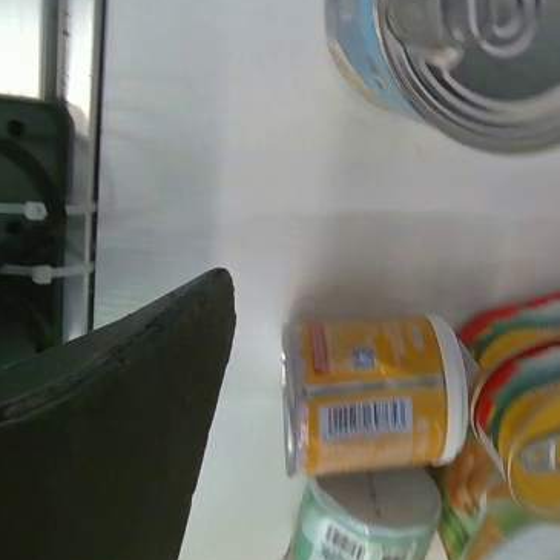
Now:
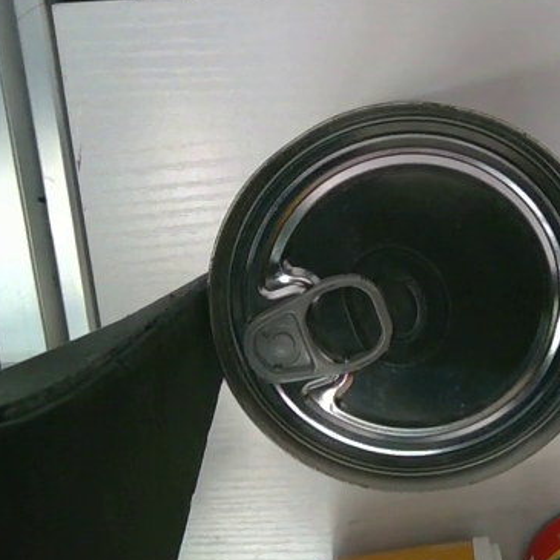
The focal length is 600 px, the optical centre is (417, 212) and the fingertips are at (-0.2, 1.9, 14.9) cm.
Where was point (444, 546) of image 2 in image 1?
[399, 317]
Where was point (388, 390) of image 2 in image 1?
[481, 63]
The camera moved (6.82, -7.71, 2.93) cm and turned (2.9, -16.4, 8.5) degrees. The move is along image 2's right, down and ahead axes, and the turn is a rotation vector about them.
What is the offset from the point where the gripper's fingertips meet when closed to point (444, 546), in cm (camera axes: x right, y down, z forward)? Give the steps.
Same point in image 1: (399, 317)
Lens distortion: small
Without the rotation = (399, 317) rotated by (-2.9, 16.4, -8.5) degrees = (594, 342)
Parallax in y = 342 − 546 = -204 px
Pixels from centre = 342 − 212 = 130 px
Depth = (focal length × move down − pixels from centre × move ahead) ÷ parallax = (600 × (-7.71) − 130 × 2.93) ÷ (-204) = (-4626 − 380.9) ÷ (-204) = -5006.9 ÷ (-204) = 24.5 cm
Right of the camera ≈ 1.1 cm
Down from the camera ≈ 13.8 cm
From the fingertips = (right, down, depth) − fingertips = (1.1, 13.8, 24.5) − (-0.2, 1.9, 14.9) = (1.3, 11.9, 9.6) cm
Between the fingers? no
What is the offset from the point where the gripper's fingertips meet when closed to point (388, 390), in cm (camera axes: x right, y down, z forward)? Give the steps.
Same point in image 1: (481, 63)
Lens distortion: small
Without the rotation = (481, 63) rotated by (-2.9, 16.4, -8.5) degrees = (640, 64)
Parallax in y = 64 − 390 = -326 px
Pixels from centre = 64 − 212 = -148 px
Depth = (focal length × move down − pixels from centre × move ahead) ÷ parallax = (600 × (-7.71) − (-148) × 2.93) ÷ (-326) = (-4626 − (-433.64)) ÷ (-326) = -4192.36 ÷ (-326) = 12.9 cm
Right of the camera = (x − centre x) × depth ÷ focal length = (388 − 417) × 12.9 ÷ 600 = -0.6 cm
Down from the camera = (y − centre y) × depth ÷ focal length = (390 − 212) × 12.9 ÷ 600 = 3.8 cm
From the fingertips = (right, down, depth) − fingertips = (-0.6, 3.8, 12.9) − (-0.2, 1.9, 14.9) = (-0.4, 1.9, -2.0) cm
Between the fingers? maybe
